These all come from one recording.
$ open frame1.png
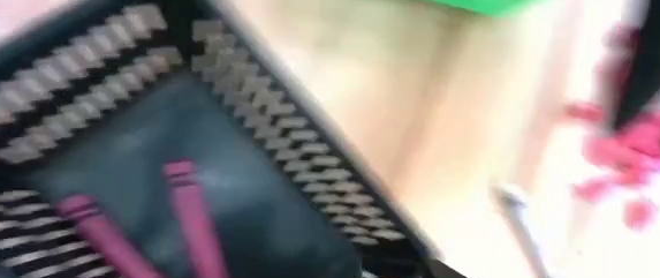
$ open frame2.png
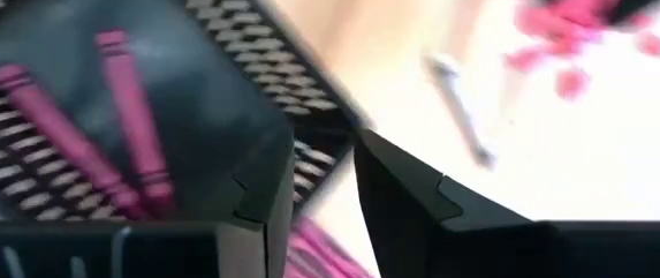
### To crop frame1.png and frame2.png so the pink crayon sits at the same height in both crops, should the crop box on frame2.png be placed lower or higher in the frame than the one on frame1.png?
higher

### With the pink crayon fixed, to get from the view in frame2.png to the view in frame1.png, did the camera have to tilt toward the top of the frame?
yes

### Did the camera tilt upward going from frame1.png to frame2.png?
no

